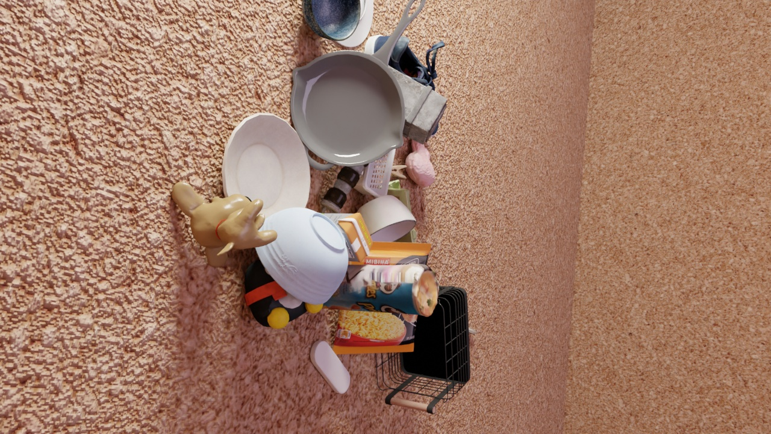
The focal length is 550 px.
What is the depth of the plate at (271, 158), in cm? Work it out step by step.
Endpoints: (265, 113), (265, 216)
Real span ≈ 15.6 cm
Span in the image = 216 − 113 = 103 px
Distance from the camera = focal length × real span ÷ span in the image = 550 × 15.6 ÷ 103 = 83.3 cm
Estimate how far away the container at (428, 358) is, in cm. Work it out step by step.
Endpoints: (466, 293), (377, 386)
Real span ≈ 26.3 cm
Span in the image = √((466 − 377)² + (386 − 293)²) = 129 px
Distance from the camera = focal length × real span ÷ span in the image = 550 × 26.3 ÷ 129 = 112.1 cm
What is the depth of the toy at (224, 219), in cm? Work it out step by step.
Endpoints: (180, 182), (222, 266)
Real span ≈ 12.2 cm
Span in the image = √((222 − 180)² + (266 − 182)²) = 94 px
Distance from the camera = focal length × real span ÷ span in the image = 550 × 12.2 ÷ 94 = 71.4 cm
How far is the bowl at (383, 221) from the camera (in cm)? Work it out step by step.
Endpoints: (368, 232), (410, 211)
Real span ≈ 9.0 cm
Span in the image = √((410 − 368)² + (232 − 211)²) = 47 px
Distance from the camera = focal length × real span ÷ span in the image = 550 × 9.0 ÷ 47 = 105.3 cm
